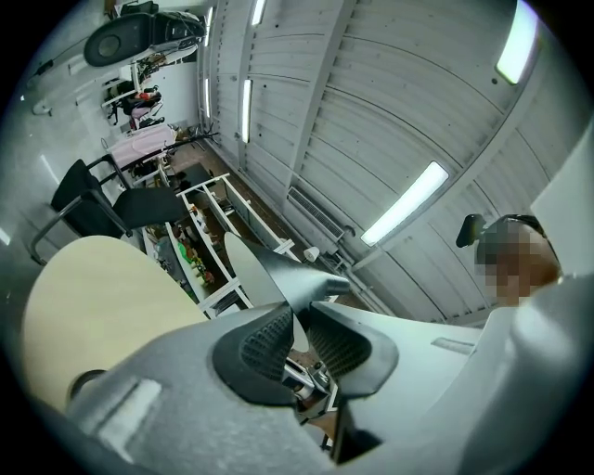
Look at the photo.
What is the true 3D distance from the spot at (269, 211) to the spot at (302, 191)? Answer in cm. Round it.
The Euclidean distance from the spot at (269, 211) to the spot at (302, 191) measures 92 centimeters.
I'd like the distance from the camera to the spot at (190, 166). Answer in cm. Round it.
The spot at (190, 166) sits 295 centimeters from the camera.
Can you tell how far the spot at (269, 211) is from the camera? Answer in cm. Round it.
The spot at (269, 211) is at a depth of 309 centimeters.
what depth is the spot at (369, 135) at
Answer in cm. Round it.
The spot at (369, 135) appears at a camera distance of 133 centimeters.
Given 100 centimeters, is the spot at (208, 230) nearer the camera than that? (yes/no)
no
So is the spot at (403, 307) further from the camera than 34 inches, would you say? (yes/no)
yes
